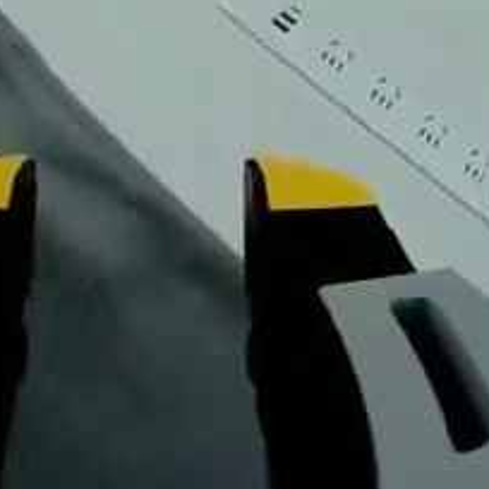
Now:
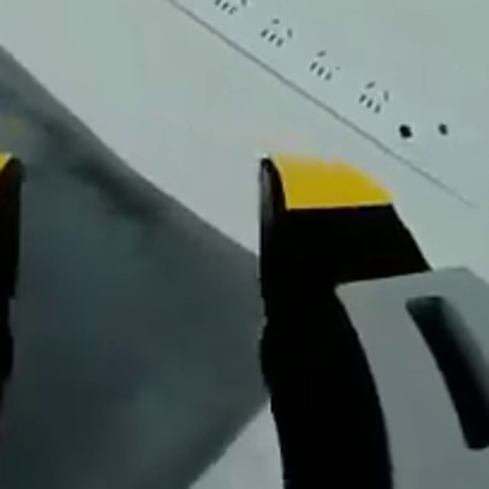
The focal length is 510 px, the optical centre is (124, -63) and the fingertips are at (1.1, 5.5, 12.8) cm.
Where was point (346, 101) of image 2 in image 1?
[404, 134]
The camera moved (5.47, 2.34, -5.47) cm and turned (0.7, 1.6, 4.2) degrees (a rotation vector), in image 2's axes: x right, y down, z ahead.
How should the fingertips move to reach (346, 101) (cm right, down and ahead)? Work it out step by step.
Match in image 1: (404, 134)
Lens distortion: too large to triangulate
Depth by eye: about 29.8 cm
Right of the camera: about 14.5 cm
Down from the camera: about 10.8 cm
From the fingertips = (right, down, depth) - fingertips = (14.5, 10.8, 29.8) - (1.1, 5.5, 12.8) = (13.4, 5.3, 17.0) cm
Between the fingers? no
